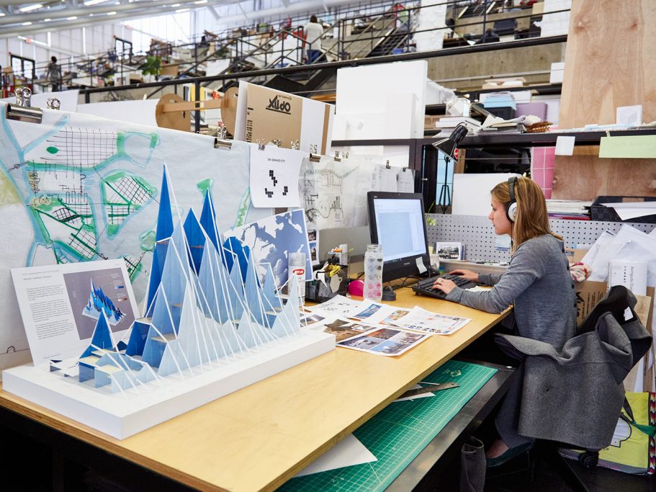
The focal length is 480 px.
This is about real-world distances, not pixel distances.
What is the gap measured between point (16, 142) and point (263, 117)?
2.49 feet

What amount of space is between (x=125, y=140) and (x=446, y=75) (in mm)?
8731

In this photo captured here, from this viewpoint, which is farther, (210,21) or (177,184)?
(210,21)

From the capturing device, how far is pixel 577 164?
7.58 feet

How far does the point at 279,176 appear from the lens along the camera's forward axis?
1.53 m

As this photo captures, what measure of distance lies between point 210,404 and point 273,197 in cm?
82

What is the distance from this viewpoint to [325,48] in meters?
11.4

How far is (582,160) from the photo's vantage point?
90.5 inches

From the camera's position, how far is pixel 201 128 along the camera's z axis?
659 centimetres

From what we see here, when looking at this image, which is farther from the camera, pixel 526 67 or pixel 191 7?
pixel 191 7

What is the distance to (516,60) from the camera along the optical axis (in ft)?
26.8

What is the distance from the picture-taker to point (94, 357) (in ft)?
2.70

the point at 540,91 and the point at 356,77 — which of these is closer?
the point at 356,77

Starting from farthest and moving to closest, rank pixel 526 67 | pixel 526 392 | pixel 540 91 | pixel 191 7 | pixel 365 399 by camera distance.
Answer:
pixel 191 7
pixel 526 67
pixel 540 91
pixel 526 392
pixel 365 399

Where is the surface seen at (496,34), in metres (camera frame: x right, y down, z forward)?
(3.24, -4.06, 9.09)

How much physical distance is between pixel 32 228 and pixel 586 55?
2434 mm

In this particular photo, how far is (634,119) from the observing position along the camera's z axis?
217cm

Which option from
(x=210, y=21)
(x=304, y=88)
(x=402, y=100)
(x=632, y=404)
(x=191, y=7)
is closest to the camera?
(x=632, y=404)

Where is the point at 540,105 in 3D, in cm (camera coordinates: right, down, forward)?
(233, -154, 519)

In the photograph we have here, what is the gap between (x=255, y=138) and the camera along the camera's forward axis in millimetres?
1518

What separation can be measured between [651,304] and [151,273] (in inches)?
74.9

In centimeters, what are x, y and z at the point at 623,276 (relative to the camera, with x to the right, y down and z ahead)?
(119, 12, 189)

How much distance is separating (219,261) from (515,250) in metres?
1.18
